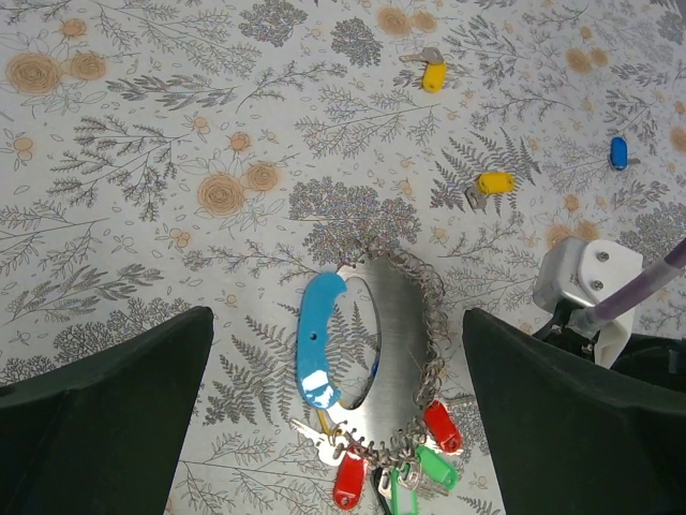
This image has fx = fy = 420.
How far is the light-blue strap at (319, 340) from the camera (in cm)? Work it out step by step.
Physical size ≈ 11.3 cm
Edges: (316, 408), (324, 273)
Size in the image = √((324 − 316)² + (408 − 273)²) = 135 px
Depth = focal length × physical size / size in the image = 420 × 11.3 / 135 = 35.2 cm
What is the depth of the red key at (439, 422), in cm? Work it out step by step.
Physical size ≈ 4.6 cm
Edges: (429, 404), (455, 451)
Size in the image = √((455 − 429)² + (451 − 404)²) = 54 px
Depth = focal length × physical size / size in the image = 420 × 4.6 / 54 = 35.8 cm
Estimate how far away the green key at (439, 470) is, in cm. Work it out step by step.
Physical size ≈ 4.2 cm
Edges: (419, 455), (456, 483)
Size in the image = √((456 − 419)² + (483 − 455)²) = 46 px
Depth = focal length × physical size / size in the image = 420 × 4.2 / 46 = 38.3 cm
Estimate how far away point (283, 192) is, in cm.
38.1
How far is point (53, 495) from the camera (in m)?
0.071
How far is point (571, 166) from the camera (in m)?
0.492
